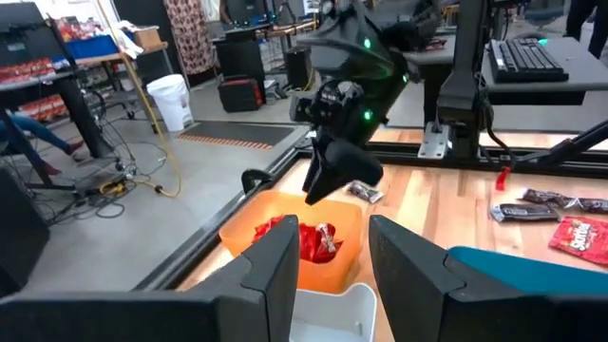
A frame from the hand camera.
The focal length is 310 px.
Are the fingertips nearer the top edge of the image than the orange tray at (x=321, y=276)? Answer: Yes.
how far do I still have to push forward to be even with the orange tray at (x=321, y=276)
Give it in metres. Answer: 0.207 m from the fingertips.
